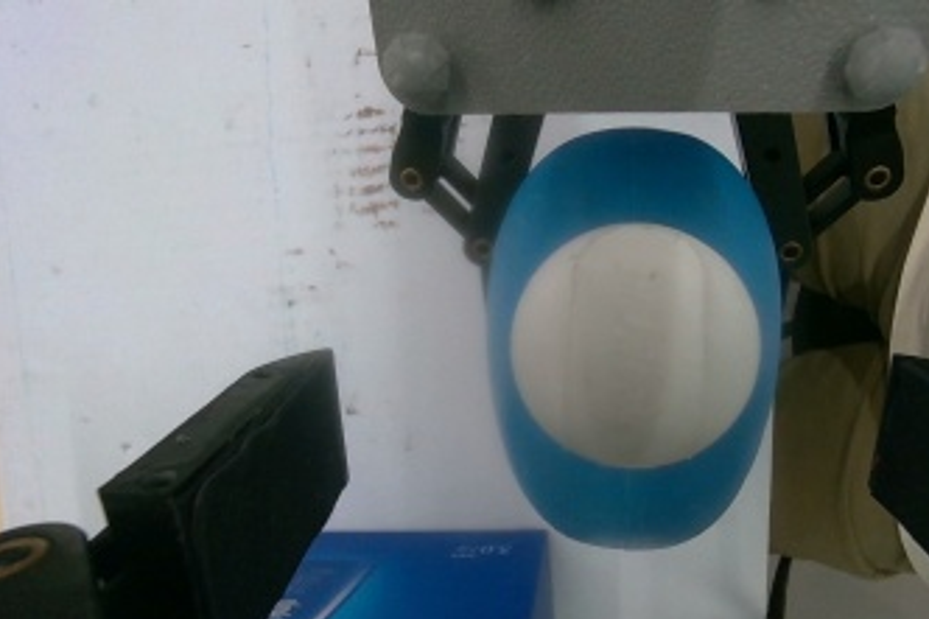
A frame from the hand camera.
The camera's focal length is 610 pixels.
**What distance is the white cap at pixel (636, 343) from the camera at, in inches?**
3.0 inches.

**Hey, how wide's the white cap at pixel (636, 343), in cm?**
3.3 centimetres.

